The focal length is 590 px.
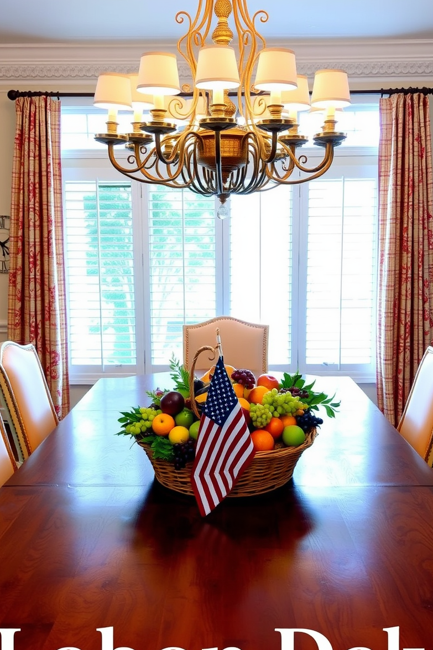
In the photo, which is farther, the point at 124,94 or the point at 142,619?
the point at 124,94

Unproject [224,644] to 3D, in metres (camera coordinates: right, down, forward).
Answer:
(0.01, 0.58, 1.09)

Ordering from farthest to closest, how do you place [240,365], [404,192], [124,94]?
[404,192] > [240,365] > [124,94]

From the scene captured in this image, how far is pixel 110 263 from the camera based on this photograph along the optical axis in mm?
4193

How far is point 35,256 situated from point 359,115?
244cm

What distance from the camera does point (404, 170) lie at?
3885 millimetres

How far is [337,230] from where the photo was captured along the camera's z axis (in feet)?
13.5

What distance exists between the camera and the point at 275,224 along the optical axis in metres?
4.13

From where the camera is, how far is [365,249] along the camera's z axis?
415cm

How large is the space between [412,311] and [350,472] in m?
2.40

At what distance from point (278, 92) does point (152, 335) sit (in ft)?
8.55

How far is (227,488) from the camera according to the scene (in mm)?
1519

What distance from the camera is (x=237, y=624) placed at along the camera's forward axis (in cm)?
114

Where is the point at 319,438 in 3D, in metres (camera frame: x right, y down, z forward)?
(0.37, 0.41, 2.15)

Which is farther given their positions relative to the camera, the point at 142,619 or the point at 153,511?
the point at 153,511

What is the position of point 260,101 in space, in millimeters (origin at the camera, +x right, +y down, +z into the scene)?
(169, -850, 2245)

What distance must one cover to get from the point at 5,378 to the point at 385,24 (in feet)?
9.54

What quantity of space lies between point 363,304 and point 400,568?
9.90ft

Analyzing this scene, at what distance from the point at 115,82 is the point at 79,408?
130 centimetres

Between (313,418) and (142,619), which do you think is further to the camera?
(313,418)

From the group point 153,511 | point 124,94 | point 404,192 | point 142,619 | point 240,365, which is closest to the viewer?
point 142,619

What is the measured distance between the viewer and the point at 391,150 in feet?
12.8

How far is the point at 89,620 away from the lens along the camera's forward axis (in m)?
1.16
